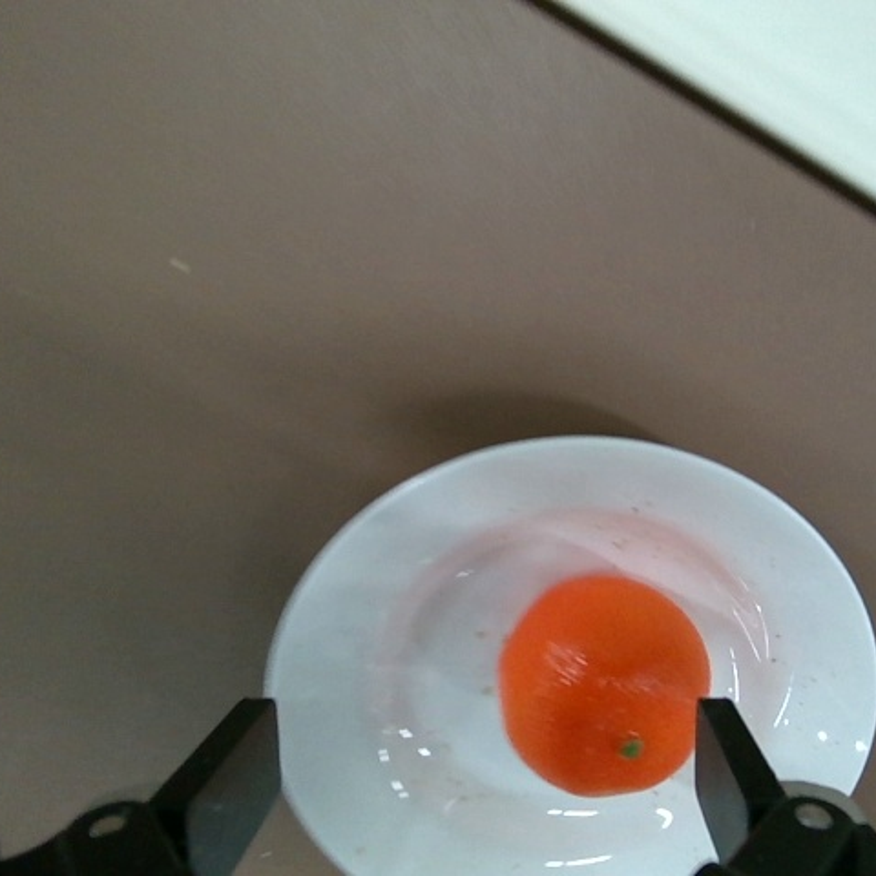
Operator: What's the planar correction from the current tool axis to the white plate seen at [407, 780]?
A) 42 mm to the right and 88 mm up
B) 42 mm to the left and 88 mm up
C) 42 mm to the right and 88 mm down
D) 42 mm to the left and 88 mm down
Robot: D) 42 mm to the left and 88 mm down
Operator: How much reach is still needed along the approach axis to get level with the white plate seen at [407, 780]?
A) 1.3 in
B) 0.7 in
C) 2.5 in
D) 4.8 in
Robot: D) 4.8 in
